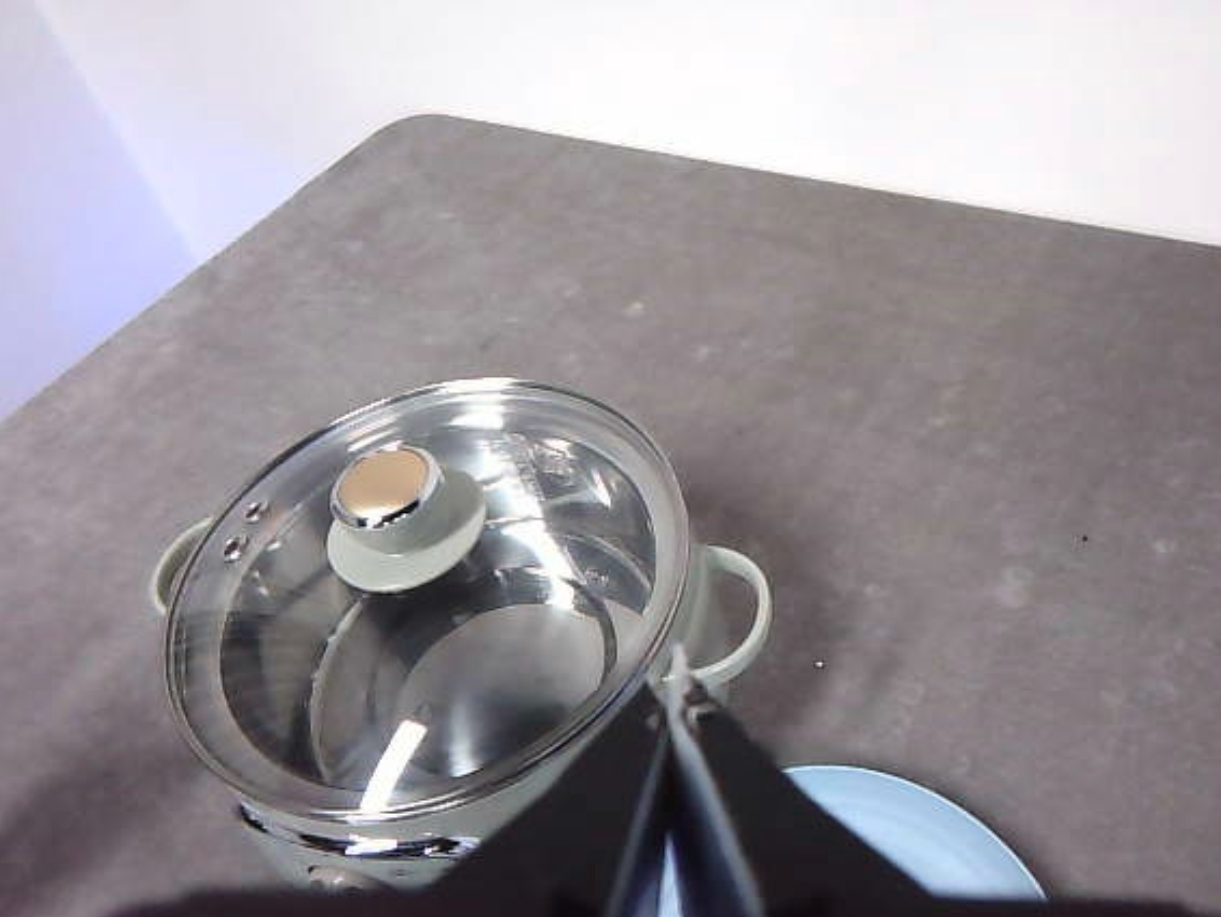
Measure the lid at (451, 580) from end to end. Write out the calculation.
Physical size ≈ 23.6 cm
Opposite edges: (196, 751), (654, 445)
Apparent size = √((654 − 196)² + (751 − 445)²) = 551 px
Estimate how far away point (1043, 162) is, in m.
0.718
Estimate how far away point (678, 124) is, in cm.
86.9
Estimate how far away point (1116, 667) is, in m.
0.498
